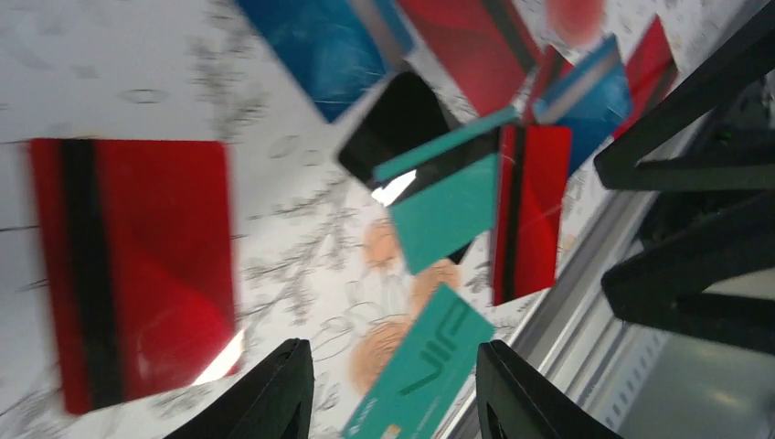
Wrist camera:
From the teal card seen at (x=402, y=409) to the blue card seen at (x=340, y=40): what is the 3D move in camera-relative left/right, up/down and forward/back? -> 2.5 cm to the left, 16.1 cm up, 4.5 cm back
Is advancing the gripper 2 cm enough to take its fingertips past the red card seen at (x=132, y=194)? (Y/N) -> N
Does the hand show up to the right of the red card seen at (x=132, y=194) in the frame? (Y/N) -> Y
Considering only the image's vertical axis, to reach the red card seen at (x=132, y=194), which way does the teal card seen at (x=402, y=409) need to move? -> Up
